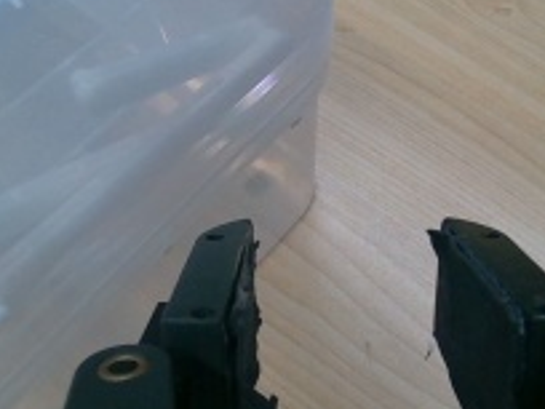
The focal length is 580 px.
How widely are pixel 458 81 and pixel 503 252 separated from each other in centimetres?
23.3

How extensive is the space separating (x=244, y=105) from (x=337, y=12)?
18.0cm

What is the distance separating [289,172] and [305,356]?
77 mm

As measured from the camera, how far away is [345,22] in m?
0.32

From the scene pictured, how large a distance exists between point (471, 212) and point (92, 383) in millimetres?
229

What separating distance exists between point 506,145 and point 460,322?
8.48 inches

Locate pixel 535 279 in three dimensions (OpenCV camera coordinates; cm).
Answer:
(3.6, 1.0, 7.7)

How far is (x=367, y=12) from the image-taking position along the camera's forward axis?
0.33m

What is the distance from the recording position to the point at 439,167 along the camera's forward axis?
277 millimetres

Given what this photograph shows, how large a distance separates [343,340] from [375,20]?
0.590 ft

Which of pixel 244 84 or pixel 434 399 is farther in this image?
pixel 434 399

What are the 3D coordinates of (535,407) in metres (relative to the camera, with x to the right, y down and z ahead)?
(0.033, 0.025, 0.070)

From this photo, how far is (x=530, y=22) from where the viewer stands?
1.030 feet

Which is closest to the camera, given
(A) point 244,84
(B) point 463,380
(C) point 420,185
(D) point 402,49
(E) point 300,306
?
(B) point 463,380

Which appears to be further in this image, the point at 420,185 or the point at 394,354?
the point at 420,185

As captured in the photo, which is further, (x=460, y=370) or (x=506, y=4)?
(x=506, y=4)

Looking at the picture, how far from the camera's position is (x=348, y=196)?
27.3 cm

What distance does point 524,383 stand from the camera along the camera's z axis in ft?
0.23

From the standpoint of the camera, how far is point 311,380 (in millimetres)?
235

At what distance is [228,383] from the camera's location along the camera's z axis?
7.4 centimetres

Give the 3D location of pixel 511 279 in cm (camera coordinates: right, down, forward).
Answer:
(3.3, 1.0, 7.7)

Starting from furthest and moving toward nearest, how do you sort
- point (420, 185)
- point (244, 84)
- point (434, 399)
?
point (420, 185), point (434, 399), point (244, 84)

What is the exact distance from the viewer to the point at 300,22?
178 millimetres
